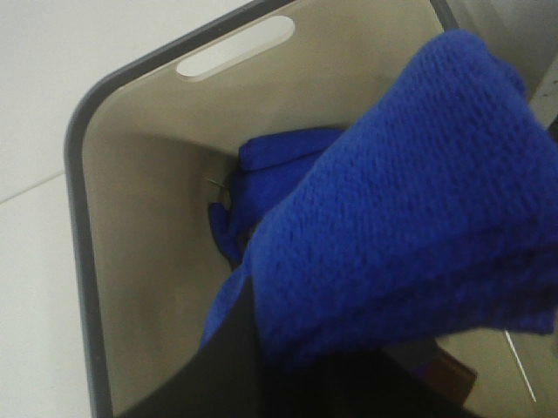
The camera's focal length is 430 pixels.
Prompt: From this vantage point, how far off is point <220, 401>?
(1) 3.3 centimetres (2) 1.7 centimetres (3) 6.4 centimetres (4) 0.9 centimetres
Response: 3

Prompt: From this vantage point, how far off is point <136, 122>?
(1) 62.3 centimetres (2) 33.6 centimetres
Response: 2

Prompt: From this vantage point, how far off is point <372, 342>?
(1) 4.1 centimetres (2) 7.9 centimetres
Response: 2

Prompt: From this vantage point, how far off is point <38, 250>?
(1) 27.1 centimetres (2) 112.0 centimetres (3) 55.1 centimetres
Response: 3

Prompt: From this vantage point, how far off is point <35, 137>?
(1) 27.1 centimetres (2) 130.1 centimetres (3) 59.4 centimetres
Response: 3

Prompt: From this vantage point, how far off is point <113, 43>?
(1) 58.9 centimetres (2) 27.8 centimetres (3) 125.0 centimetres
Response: 1

